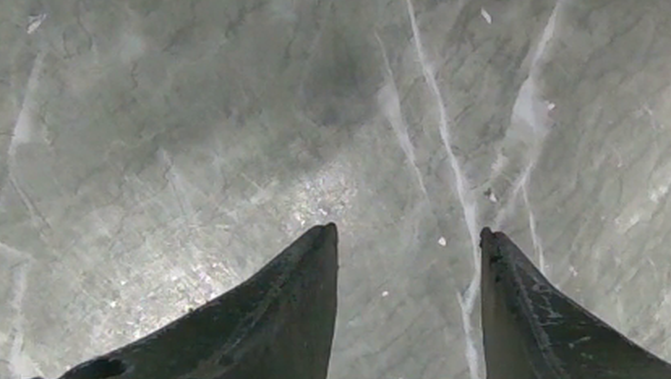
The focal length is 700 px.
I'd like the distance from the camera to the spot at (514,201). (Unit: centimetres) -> ~21.2 centimetres.
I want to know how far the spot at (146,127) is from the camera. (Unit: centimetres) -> ~17.9 centimetres.
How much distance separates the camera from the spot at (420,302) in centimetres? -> ~21.5 centimetres.
